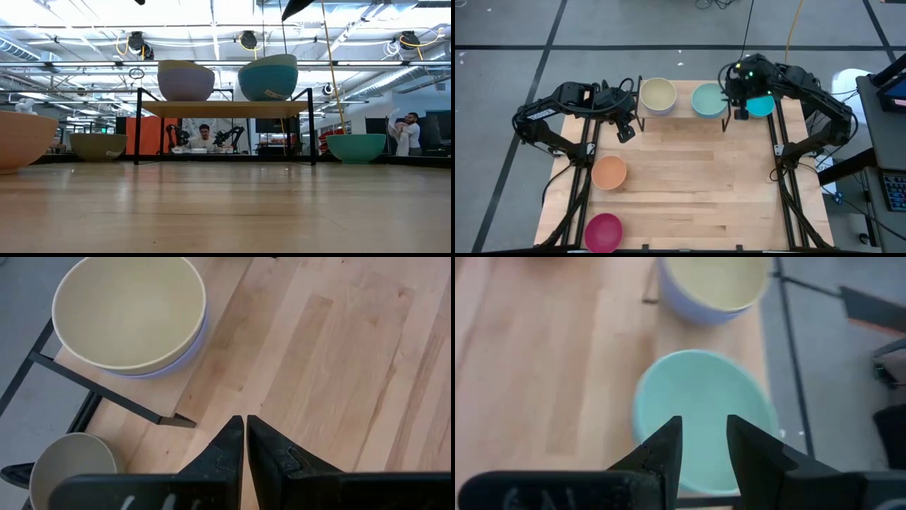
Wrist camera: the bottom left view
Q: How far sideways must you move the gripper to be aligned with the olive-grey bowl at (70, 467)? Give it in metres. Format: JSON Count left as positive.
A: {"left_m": 0.296}
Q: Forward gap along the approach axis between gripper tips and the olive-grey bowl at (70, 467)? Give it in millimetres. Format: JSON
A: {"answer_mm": 238}
